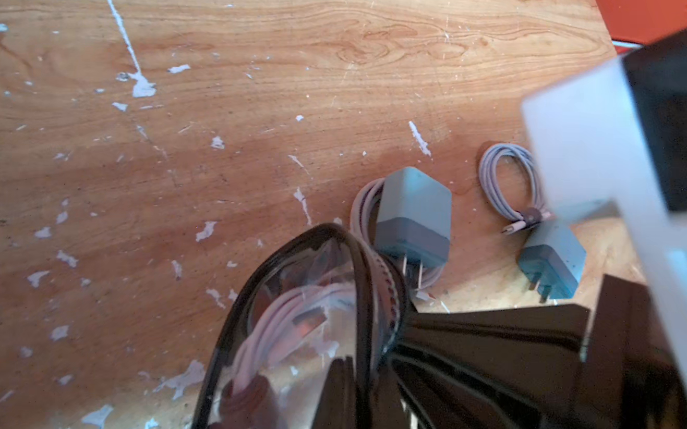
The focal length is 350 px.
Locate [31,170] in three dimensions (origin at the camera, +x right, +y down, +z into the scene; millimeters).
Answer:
(-132, -18, 159)

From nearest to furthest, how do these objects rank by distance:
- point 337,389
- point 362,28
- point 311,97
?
1. point 337,389
2. point 311,97
3. point 362,28

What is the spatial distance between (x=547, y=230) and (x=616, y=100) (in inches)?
9.04

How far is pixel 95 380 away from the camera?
15.6 cm

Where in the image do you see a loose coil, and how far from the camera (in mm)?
[507, 181], 283 mm

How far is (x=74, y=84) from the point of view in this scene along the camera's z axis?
0.557ft

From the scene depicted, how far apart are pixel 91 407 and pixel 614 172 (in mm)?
193

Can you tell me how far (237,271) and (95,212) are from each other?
0.07 m

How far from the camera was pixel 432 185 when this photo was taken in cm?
20.8

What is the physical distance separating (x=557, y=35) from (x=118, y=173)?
0.43 m

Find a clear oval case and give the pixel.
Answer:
(290, 366)

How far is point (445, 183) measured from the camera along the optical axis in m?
0.26

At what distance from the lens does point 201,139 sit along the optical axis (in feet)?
0.62

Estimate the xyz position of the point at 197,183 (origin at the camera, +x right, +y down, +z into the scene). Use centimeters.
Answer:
(-7.4, -1.6, 18.5)

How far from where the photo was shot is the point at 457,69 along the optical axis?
0.28m

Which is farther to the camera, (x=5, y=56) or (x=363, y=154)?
(x=363, y=154)

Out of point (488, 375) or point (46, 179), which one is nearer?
point (488, 375)

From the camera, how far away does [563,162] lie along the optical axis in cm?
6.9

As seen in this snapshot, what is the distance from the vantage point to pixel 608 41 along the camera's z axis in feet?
1.37
